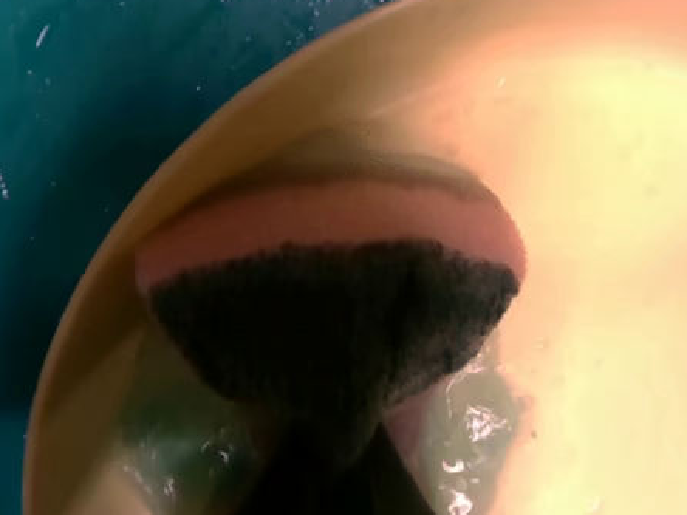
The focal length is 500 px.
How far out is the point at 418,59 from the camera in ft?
0.257

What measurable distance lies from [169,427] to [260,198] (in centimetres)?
4.8

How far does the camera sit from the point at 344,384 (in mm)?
74

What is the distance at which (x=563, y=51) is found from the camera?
0.082m

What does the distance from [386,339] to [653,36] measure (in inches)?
2.60

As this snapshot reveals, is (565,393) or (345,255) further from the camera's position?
(565,393)

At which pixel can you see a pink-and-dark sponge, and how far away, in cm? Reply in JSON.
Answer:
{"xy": [333, 311], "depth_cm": 7.3}

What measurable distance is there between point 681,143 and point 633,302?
0.031 meters

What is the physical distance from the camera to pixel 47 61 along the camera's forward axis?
0.255 ft

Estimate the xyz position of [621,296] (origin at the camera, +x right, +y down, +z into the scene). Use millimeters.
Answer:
(54, 8, 98)

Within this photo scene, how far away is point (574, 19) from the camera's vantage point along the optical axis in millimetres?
80

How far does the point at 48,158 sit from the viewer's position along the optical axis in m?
0.082

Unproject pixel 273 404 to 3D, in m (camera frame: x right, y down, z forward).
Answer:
(-0.011, 0.023, 0.079)

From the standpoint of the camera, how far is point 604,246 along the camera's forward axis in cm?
9.4

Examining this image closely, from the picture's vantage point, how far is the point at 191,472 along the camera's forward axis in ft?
0.315

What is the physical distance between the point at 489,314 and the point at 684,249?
4.4 cm
